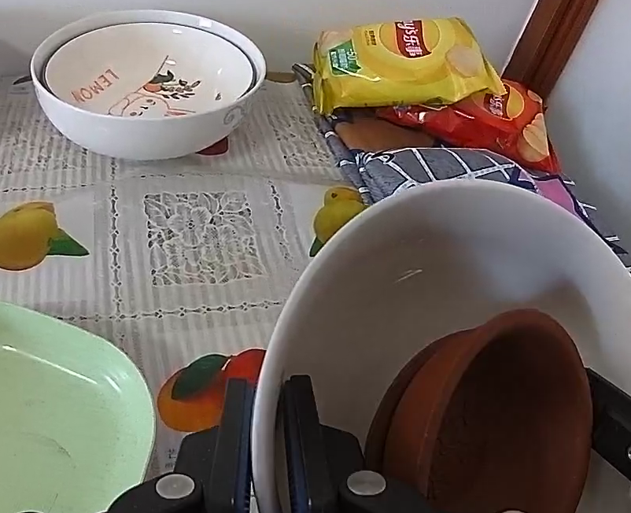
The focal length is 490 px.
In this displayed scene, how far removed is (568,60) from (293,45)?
0.398 m

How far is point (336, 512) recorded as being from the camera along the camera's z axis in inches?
2.86

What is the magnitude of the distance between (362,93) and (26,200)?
30.7cm

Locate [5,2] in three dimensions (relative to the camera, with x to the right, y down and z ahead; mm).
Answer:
(-295, -254, 355)

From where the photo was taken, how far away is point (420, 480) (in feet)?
0.283

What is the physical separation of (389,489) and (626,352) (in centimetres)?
9.6

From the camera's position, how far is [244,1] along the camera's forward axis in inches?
18.23

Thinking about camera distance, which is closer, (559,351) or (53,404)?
(559,351)

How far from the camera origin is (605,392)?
0.119 meters

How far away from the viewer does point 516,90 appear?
1.599 feet

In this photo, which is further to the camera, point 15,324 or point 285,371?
point 15,324

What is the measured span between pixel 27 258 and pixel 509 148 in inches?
17.62

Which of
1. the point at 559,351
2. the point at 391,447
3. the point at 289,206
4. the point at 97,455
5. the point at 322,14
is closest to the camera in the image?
the point at 391,447

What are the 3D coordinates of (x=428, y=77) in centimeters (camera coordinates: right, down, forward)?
(10.9, -16.8, 42.8)

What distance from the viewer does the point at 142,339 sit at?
0.275m

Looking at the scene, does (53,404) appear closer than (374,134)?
Yes

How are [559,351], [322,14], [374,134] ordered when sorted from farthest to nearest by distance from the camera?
[322,14]
[374,134]
[559,351]

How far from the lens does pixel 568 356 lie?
0.379ft

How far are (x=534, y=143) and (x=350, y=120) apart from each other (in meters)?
0.195

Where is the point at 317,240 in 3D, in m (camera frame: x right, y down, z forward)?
(0.002, -0.012, 0.369)

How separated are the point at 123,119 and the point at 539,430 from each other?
29.4 centimetres

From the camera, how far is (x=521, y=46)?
61.7cm

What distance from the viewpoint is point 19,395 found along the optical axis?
0.215 m
